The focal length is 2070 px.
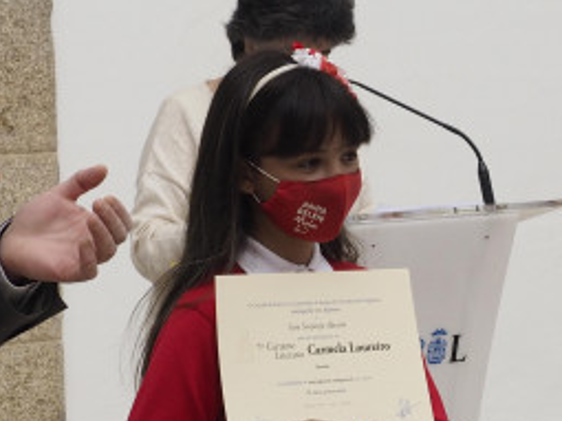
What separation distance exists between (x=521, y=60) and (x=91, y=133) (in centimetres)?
158

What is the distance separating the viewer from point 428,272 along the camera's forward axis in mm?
3696

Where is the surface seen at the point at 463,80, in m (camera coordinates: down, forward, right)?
(-0.40, 6.33, 0.56)

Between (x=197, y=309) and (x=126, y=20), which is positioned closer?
(x=197, y=309)

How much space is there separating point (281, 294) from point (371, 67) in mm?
3322

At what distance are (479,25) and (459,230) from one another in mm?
2791

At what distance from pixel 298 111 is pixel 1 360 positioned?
266 centimetres

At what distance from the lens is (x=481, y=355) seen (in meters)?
3.85

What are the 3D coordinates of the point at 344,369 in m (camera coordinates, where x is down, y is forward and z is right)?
(0.22, 2.85, 0.09)

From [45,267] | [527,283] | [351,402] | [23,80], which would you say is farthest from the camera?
[527,283]

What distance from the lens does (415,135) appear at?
615 centimetres

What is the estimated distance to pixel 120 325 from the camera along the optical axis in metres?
5.60

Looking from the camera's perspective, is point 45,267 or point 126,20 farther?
point 126,20

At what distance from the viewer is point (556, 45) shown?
6.56 m

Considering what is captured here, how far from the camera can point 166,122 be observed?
4309 millimetres

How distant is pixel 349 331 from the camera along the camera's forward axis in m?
2.88

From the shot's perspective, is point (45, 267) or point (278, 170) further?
point (278, 170)

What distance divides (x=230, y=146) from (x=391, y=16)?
3333 millimetres

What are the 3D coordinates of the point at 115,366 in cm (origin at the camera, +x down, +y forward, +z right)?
(42, 560, -45)

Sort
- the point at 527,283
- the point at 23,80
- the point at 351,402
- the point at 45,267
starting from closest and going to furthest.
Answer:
the point at 45,267 < the point at 351,402 < the point at 23,80 < the point at 527,283

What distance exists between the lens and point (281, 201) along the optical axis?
2.84 m

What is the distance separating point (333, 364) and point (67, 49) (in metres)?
2.82

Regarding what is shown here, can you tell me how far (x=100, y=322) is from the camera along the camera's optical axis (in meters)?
5.58
